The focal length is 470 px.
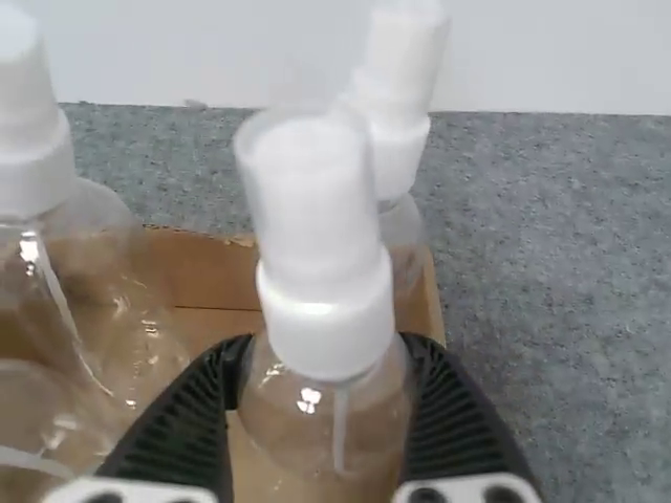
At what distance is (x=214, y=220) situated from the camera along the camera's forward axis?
28.0 cm

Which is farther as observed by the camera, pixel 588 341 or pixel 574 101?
pixel 574 101

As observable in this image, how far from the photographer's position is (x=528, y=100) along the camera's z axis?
0.34 meters

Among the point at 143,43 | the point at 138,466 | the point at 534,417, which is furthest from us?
the point at 143,43

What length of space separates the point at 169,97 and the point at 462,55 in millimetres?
200

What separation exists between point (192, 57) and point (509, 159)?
0.710 ft

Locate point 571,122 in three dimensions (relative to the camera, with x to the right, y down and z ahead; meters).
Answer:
(0.162, -0.093, 0.338)

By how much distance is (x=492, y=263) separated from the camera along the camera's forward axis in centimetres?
26.7

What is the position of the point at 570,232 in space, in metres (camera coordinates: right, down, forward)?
(0.133, -0.012, 0.279)

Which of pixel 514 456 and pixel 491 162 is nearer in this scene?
pixel 514 456

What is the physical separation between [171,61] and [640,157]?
1.050 ft

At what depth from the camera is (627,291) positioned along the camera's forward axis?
0.26 m

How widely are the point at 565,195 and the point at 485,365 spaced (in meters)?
0.13

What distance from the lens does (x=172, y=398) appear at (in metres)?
0.10

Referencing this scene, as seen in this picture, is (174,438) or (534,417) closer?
(174,438)

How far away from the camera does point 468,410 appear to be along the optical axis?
0.10 metres

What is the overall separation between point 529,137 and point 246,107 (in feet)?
0.65

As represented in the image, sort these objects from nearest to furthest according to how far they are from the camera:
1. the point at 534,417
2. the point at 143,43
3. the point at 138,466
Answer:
the point at 138,466, the point at 534,417, the point at 143,43

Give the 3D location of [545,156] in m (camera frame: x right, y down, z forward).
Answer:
(0.134, -0.064, 0.316)

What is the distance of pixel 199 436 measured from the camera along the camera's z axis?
0.293 ft

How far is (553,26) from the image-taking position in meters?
0.30

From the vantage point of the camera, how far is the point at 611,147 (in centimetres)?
32.6

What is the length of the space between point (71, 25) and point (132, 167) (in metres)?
0.09
